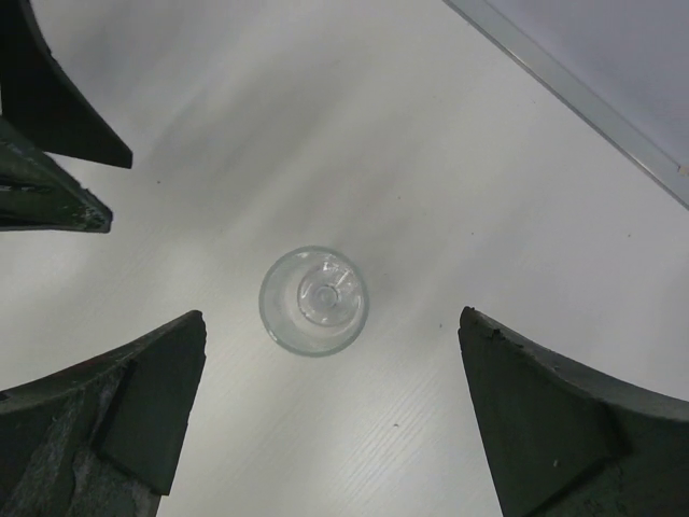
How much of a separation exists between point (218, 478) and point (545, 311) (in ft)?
1.043

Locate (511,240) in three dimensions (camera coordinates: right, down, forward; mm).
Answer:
(146, -19, 366)

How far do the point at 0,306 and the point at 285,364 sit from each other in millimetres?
266

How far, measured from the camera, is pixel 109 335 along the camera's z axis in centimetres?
37.4

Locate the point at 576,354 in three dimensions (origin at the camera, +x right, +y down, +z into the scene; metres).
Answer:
(0.199, 0.079, 0.358)

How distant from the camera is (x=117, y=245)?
0.378 meters

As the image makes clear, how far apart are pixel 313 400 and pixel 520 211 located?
0.797 feet

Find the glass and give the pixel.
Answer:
(313, 301)

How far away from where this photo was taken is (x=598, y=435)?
0.070m

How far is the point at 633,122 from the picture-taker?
0.372 meters

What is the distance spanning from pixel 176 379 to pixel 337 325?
0.510 feet

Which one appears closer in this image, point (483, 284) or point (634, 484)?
point (634, 484)

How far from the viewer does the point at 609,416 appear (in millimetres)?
68

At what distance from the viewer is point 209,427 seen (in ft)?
1.202

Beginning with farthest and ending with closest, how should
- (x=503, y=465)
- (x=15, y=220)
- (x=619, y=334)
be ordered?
(x=619, y=334)
(x=15, y=220)
(x=503, y=465)

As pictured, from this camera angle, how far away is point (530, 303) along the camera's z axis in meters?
0.362

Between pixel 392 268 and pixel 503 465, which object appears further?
pixel 392 268

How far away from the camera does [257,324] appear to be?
1.213 ft
